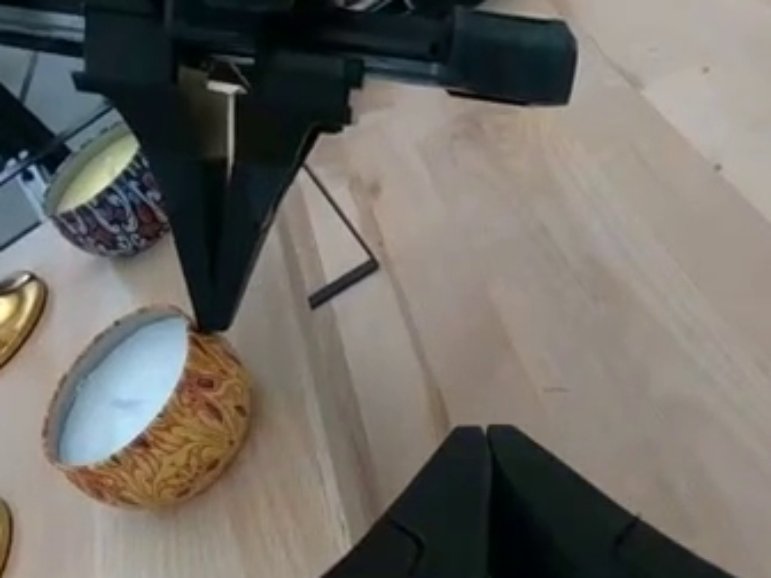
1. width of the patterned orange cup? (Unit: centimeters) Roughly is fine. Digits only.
6
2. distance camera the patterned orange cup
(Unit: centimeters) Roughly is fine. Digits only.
21
